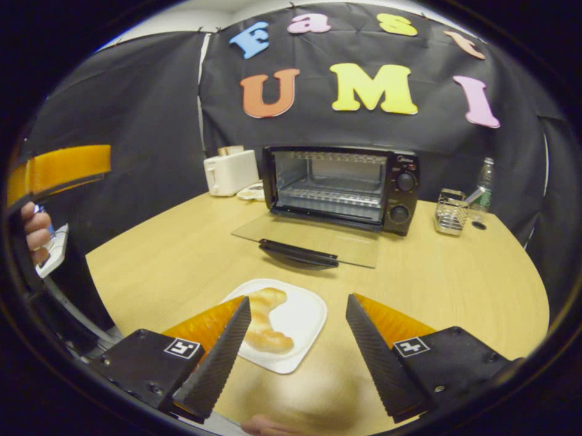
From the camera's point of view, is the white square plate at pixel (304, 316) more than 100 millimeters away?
yes

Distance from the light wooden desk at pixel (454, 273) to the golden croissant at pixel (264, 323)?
351 millimeters

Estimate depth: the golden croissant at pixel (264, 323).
208 millimeters

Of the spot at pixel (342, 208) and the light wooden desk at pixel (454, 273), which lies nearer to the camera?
the light wooden desk at pixel (454, 273)

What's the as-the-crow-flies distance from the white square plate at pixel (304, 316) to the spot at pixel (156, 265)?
343 millimeters

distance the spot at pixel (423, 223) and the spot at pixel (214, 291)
534 millimeters

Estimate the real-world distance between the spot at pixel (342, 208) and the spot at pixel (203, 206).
479 millimeters

